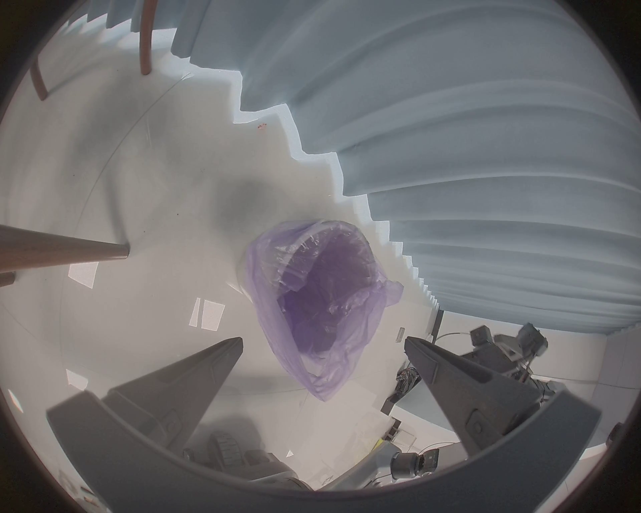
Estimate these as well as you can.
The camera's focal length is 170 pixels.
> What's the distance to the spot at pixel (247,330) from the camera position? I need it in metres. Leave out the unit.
0.417
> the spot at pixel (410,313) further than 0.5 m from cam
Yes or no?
Yes
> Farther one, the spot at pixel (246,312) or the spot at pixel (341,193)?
spot at pixel (341,193)
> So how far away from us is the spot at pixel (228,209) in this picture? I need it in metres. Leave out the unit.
0.364
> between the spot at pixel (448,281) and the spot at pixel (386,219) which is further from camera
spot at pixel (448,281)
